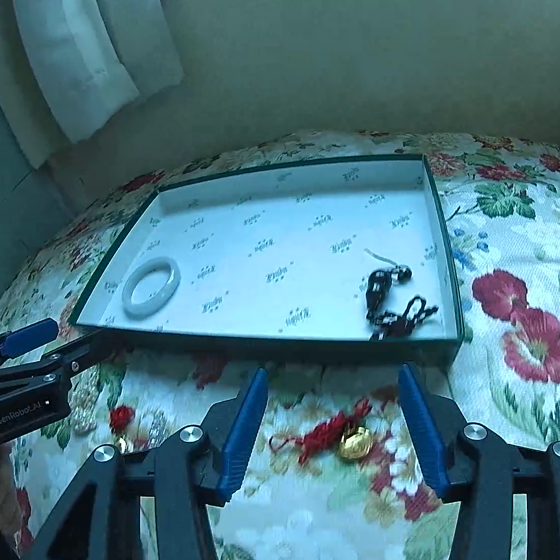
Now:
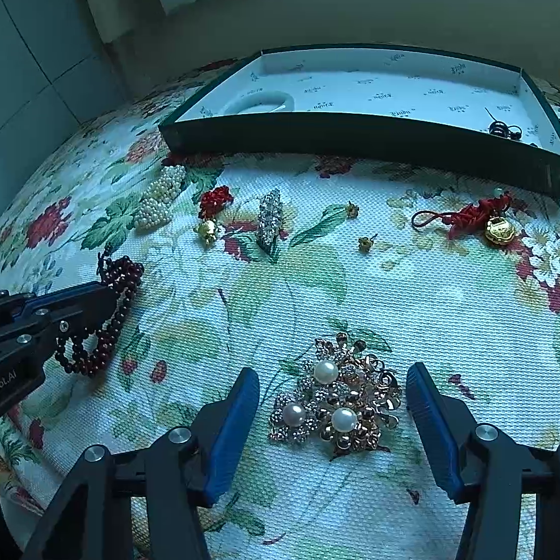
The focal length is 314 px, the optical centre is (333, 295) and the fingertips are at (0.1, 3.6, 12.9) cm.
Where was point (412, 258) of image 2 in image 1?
[269, 483]
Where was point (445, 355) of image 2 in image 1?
out of view
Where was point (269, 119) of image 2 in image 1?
[148, 335]
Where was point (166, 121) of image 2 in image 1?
[73, 314]
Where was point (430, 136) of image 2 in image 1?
[286, 347]
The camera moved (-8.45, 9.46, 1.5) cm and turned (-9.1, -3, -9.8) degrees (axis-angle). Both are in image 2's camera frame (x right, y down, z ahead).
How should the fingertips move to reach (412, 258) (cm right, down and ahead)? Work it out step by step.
Same point in image 1: (269, 483)
Lens distortion: too large to triangulate
Estimated depth ≈ 15.6 cm
Right of the camera ≈ 4.1 cm
Down from the camera ≈ -1.9 cm
Offset = (right, down, depth) − fingertips = (4.1, -1.9, 15.6) − (0.1, 3.6, 12.9) = (4.0, -5.5, 2.7) cm
Between the fingers? no
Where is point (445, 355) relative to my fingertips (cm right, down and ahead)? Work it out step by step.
Same point in image 1: out of view, so can't triangulate
Estimated depth ≈ 12.8 cm
Right of the camera ≈ 4.8 cm
Down from the camera ≈ 2.6 cm
Offset = (right, down, depth) − fingertips = (4.8, 2.6, 12.8) − (0.1, 3.6, 12.9) = (4.7, -1.0, -0.1) cm
Between the fingers? maybe
